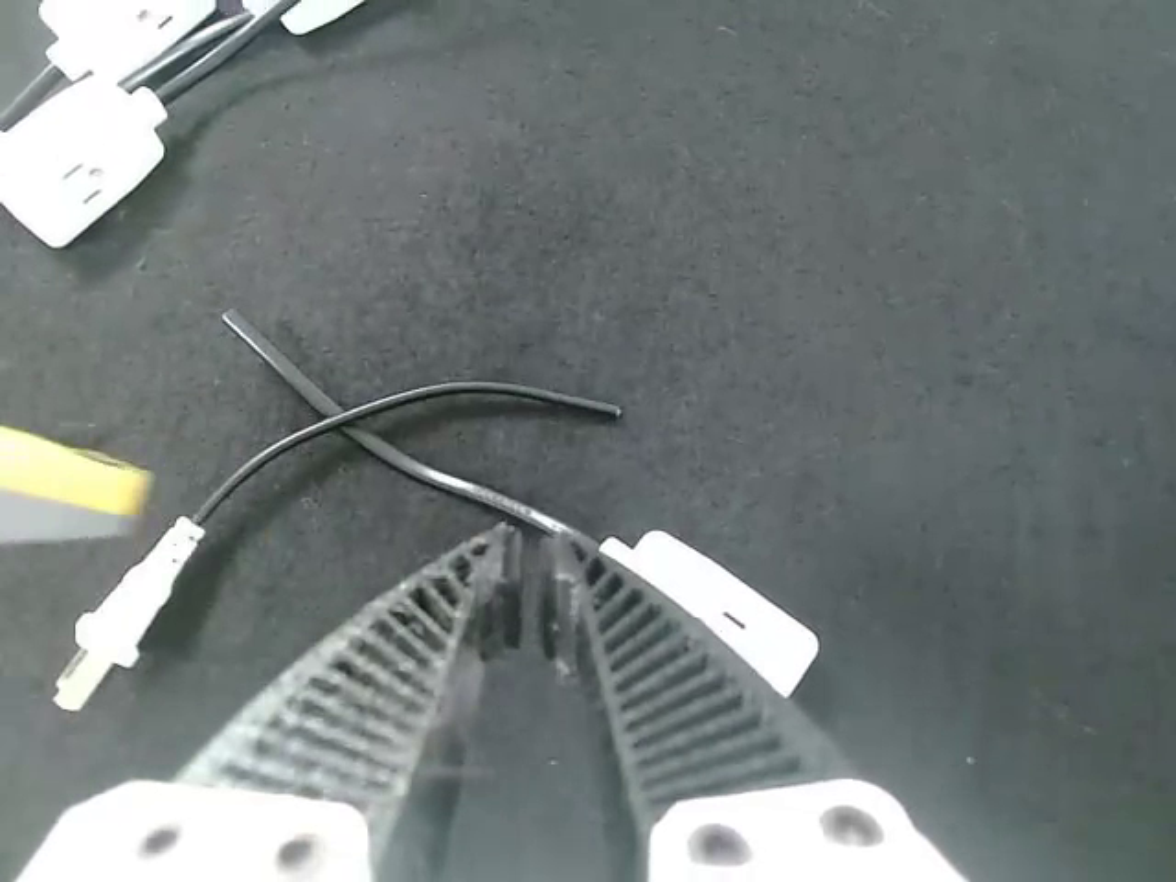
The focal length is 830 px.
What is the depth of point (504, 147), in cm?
26.2
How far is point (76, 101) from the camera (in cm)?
24.6
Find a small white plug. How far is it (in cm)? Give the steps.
Position in the image: (107, 633)
Endpoints: (57, 690), (190, 557)
Size in pixels = sqrt((190 - 57)^2 + (690 - 557)^2) = 188 px
Physical size: about 4.6 cm
Distance = focal length * physical size / size in pixels = 830 * 4.6 / 188 = 20.3 cm
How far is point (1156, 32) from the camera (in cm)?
25.7
